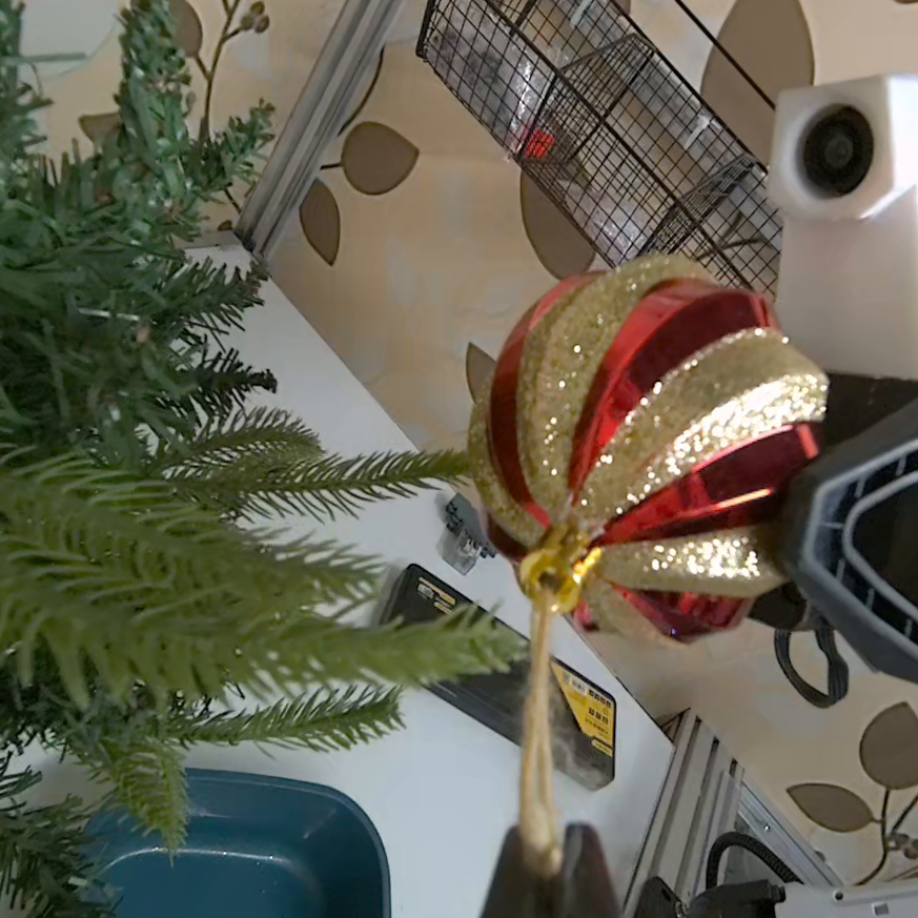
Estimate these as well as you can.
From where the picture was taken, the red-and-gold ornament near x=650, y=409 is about 13.5 cm away.
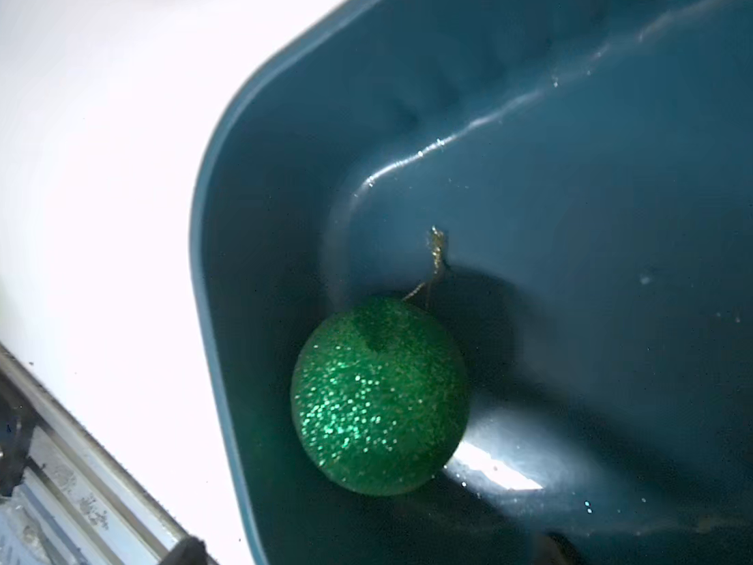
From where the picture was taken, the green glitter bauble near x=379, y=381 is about 13.8 cm away.
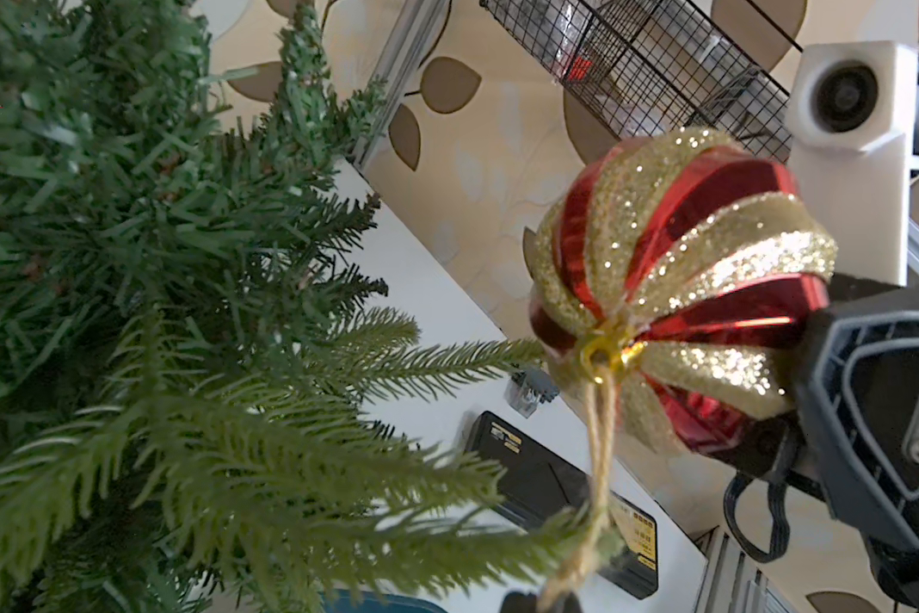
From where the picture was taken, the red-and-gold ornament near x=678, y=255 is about 13.6 cm away.
